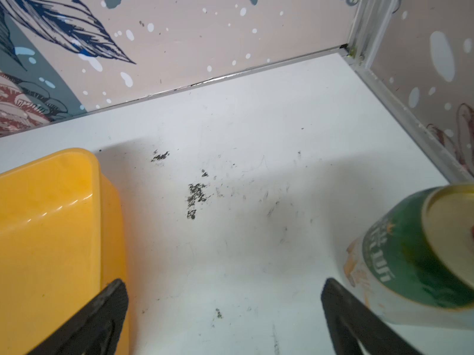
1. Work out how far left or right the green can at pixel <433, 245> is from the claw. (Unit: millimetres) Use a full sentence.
The lateral offset of the green can at pixel <433, 245> from the gripper fingertips is 96 millimetres to the right.
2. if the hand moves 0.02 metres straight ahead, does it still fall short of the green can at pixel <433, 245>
no
